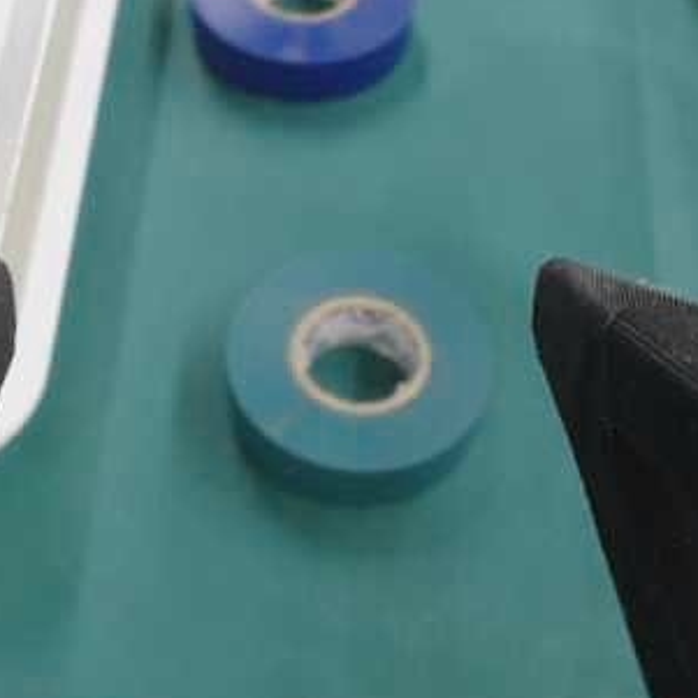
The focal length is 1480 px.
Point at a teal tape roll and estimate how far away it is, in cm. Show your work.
Position in the image: (321, 441)
Endpoints: (228, 376), (490, 376)
Size in the image = 490 - 228 = 262 px
True size ≈ 6.9 cm
Distance from the camera = focal length * true size / size in the image = 1480 * 6.9 / 262 = 39.0 cm
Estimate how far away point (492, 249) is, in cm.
44.0
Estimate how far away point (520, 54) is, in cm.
49.3
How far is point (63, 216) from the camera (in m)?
0.39
